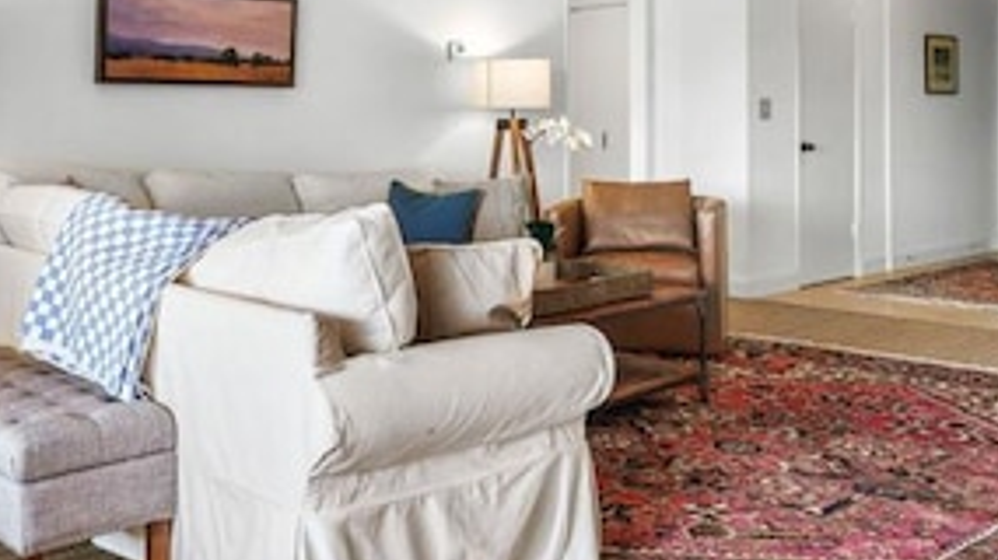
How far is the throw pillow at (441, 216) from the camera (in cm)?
479.3
